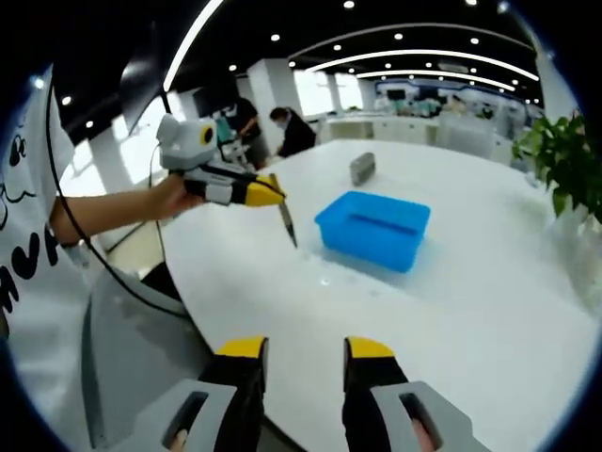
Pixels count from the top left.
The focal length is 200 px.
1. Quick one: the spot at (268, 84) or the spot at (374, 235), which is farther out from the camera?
The spot at (268, 84)
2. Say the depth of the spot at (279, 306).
Roughly 26.5 cm
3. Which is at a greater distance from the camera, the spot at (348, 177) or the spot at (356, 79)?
The spot at (356, 79)
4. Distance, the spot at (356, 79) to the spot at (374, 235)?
Roughly 571.8 cm
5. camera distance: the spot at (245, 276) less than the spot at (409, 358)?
Nope
